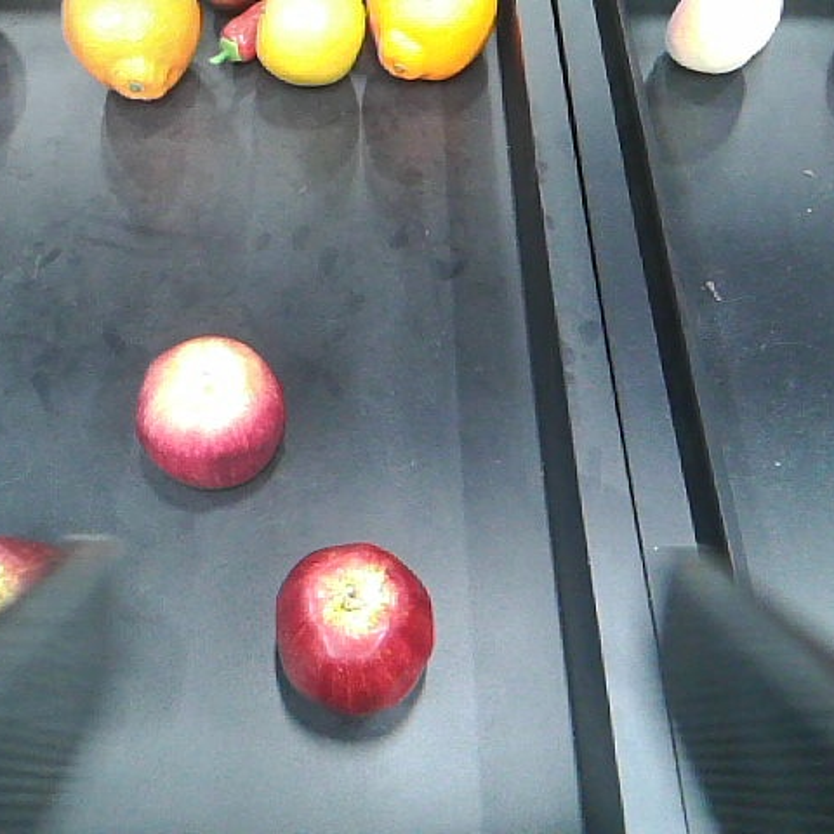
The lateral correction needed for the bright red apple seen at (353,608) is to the left.
